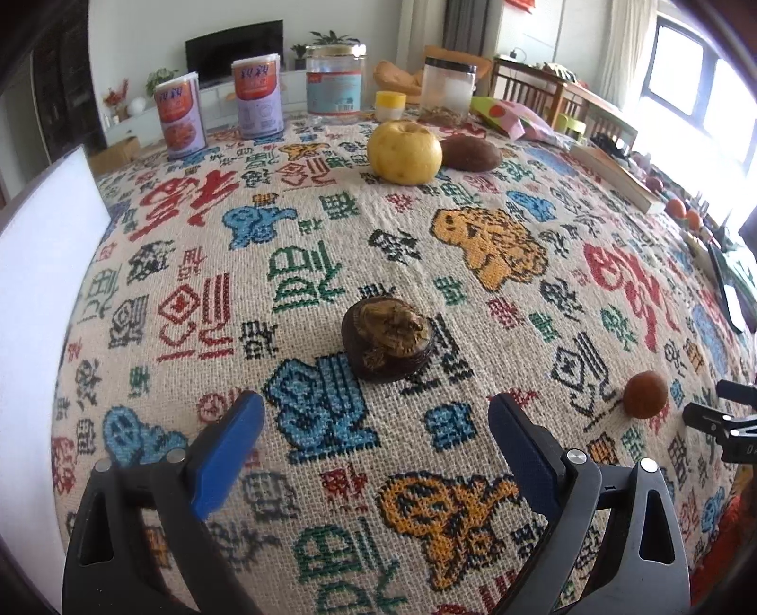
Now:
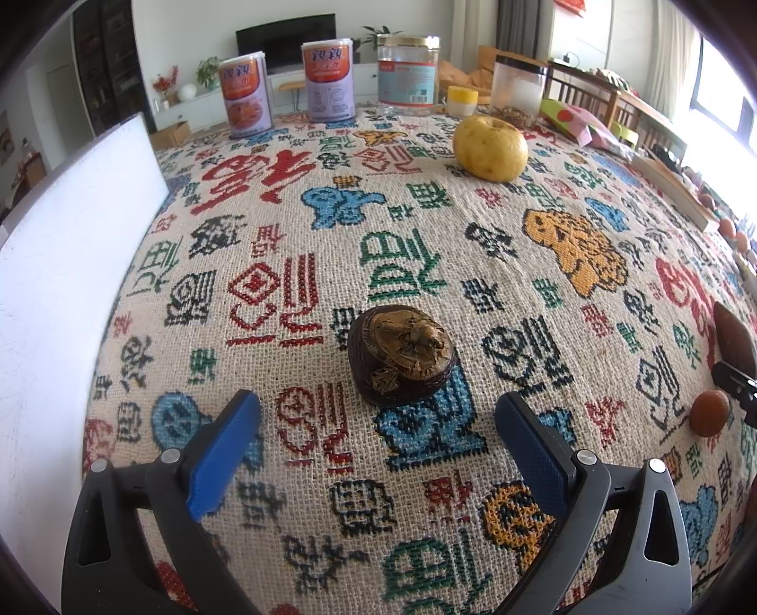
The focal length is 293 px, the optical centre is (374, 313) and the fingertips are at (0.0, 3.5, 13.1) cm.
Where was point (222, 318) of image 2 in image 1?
[153, 338]
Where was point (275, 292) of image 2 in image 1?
[195, 311]
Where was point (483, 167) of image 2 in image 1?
[394, 172]
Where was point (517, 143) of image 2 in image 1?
[429, 145]
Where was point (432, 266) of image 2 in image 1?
[333, 275]
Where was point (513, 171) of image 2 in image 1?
[425, 172]
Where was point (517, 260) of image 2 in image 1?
[419, 261]
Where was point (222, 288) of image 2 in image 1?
[153, 311]
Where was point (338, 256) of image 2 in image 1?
[249, 273]
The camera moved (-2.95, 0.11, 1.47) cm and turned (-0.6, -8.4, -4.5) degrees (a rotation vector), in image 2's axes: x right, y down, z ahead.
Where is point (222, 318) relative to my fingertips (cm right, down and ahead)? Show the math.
Match in image 1: (153, 338)
Lens distortion: too large to triangulate
Depth: about 13.8 cm
Right of the camera: about -7.9 cm
Down from the camera: about 0.3 cm
From the fingertips = (right, down, depth) - fingertips = (-7.9, 0.3, 13.8) - (0.0, 3.5, 13.1) = (-7.9, -3.2, 0.7) cm
Is that point where the fingertips would close? no
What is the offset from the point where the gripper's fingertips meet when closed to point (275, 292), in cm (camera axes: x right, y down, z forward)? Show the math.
Match in image 1: (195, 311)
Lens distortion: too large to triangulate
Depth: about 14.8 cm
Right of the camera: about -5.3 cm
Down from the camera: about -1.1 cm
From the fingertips = (right, down, depth) - fingertips = (-5.3, -1.1, 14.8) - (0.0, 3.5, 13.1) = (-5.3, -4.6, 1.7) cm
Is that point where the fingertips would close? no
